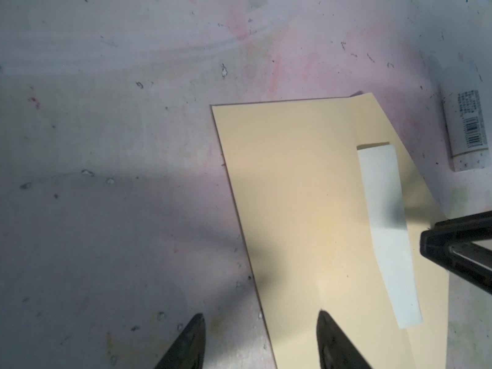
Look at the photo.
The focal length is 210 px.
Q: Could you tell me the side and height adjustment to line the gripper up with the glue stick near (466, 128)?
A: right: 20 cm and up: 6 cm
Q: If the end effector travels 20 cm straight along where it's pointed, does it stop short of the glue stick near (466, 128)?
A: no
